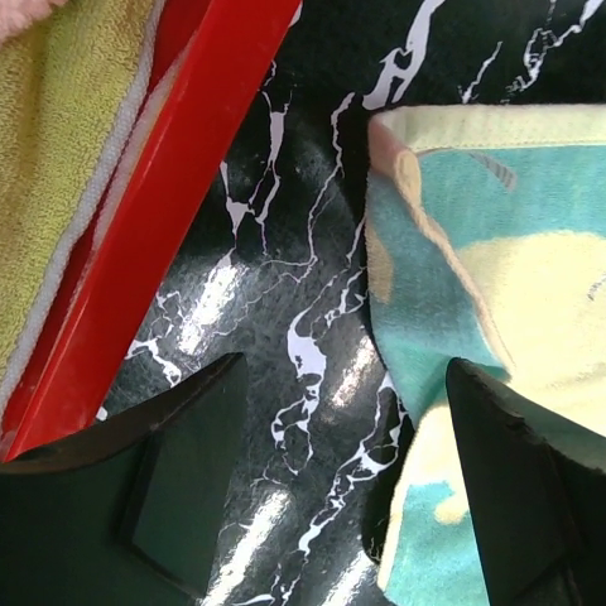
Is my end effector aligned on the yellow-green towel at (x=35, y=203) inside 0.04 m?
Nope.
